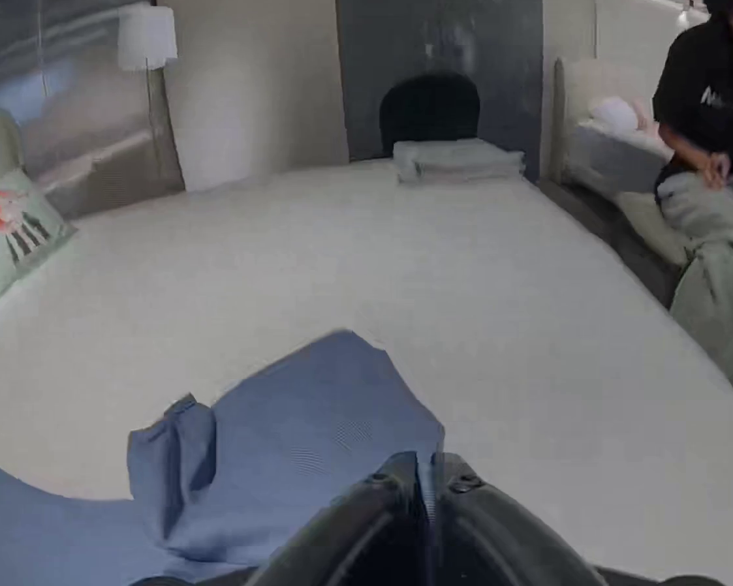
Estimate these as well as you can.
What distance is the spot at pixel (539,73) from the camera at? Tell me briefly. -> Close to 215.2 cm.
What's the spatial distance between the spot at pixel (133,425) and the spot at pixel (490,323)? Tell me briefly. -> Roughly 38.7 cm in a straight line.
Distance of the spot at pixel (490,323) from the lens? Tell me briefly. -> It's about 37.6 cm away.
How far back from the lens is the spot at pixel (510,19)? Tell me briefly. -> Around 198.0 cm.
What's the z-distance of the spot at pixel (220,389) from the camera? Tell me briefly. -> The depth is 34.8 cm.
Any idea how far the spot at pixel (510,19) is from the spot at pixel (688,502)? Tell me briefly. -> About 283.4 cm, straight-line.
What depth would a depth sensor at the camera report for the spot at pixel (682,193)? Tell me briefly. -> Around 59.3 cm.
